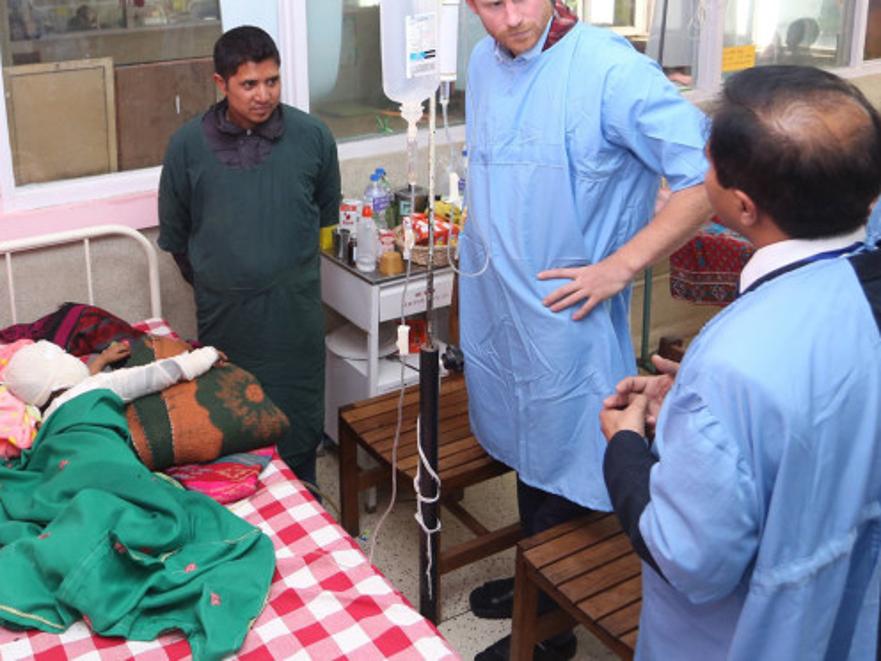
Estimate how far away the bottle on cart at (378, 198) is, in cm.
336.5
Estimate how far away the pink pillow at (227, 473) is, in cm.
227.7
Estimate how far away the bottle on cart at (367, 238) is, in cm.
318.0
